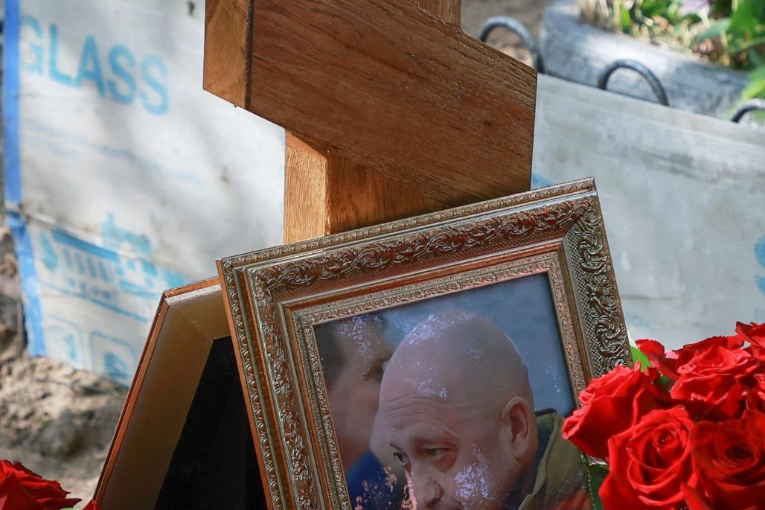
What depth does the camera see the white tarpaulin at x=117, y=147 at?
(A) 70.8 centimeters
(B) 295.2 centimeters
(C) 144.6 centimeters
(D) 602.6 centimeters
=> B
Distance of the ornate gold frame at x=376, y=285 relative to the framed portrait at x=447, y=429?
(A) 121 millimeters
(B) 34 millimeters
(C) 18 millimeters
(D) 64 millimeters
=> A
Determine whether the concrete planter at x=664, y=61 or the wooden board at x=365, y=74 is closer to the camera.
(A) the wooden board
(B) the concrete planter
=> A
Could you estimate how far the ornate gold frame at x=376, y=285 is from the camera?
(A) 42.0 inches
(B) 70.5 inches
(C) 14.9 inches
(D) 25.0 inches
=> B
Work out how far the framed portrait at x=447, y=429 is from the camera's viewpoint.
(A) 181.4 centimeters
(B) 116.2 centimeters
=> A
